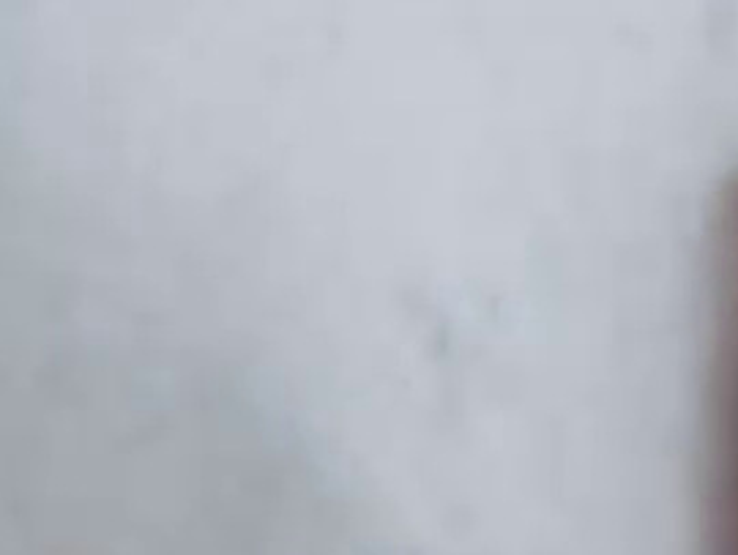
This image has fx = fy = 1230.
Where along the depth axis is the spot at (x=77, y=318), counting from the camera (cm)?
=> 15.0 centimeters
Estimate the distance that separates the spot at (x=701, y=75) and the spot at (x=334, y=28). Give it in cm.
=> 4.5 centimeters
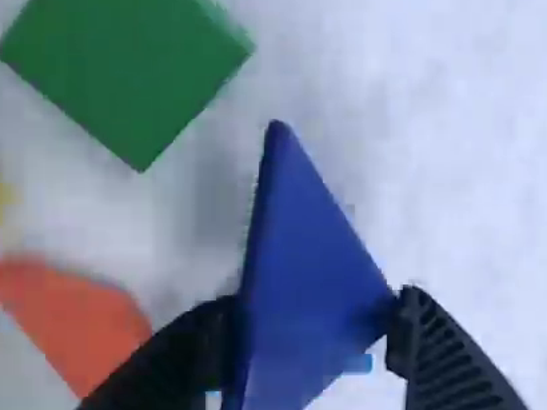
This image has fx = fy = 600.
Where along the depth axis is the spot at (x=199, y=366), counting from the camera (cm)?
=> 10.4 centimeters
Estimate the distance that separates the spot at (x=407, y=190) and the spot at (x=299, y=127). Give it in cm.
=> 2.8 centimeters
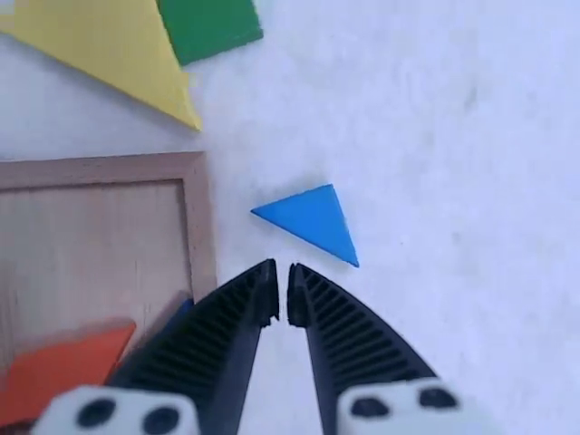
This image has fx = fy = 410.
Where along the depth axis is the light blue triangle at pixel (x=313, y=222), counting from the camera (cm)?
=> 16.1 centimeters
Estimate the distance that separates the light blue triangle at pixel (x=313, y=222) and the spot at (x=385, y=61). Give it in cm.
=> 7.2 centimeters
